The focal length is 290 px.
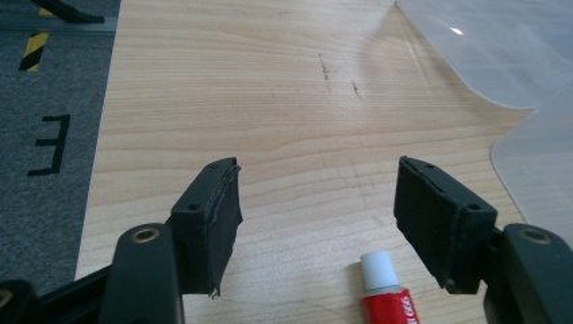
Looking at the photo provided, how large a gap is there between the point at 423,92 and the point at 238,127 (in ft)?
0.490

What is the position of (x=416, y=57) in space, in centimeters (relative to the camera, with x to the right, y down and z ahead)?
(11.3, -9.1, 25.3)

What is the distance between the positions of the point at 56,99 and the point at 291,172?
40.24 inches

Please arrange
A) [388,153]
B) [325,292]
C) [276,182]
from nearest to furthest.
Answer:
1. [325,292]
2. [276,182]
3. [388,153]

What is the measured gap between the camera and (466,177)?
19.3 cm

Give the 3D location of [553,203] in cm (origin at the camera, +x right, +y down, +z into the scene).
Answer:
(17.5, 2.7, 19.2)

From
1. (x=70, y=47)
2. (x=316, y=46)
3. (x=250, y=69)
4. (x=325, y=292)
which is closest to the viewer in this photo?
(x=325, y=292)

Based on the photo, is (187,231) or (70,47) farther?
(70,47)

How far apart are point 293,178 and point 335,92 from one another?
0.081m

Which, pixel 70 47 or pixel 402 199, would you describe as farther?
pixel 70 47

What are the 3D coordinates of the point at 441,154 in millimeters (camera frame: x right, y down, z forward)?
(105, -5, 199)

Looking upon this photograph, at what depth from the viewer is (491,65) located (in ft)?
0.862

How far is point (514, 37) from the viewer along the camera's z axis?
296 mm

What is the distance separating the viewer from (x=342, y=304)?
0.139 meters

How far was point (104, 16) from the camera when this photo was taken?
1.110 meters

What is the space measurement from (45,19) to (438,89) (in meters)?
1.369

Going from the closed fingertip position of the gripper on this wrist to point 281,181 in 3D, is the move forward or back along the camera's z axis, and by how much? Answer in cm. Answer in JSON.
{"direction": "forward", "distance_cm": 5.5}

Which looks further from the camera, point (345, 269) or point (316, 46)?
point (316, 46)

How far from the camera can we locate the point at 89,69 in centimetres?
96.9

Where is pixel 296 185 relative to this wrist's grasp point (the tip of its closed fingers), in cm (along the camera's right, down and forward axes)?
(-0.4, 0.6, 5.5)

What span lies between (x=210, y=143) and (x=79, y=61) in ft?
3.573

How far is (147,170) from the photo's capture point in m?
0.159

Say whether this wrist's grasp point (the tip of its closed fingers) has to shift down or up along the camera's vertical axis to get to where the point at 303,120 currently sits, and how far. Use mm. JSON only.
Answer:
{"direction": "up", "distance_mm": 35}

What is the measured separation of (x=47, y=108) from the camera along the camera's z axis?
0.865 meters

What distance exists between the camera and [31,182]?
0.747m

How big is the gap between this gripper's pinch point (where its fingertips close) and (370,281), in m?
0.060

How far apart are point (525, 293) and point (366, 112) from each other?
0.166 metres
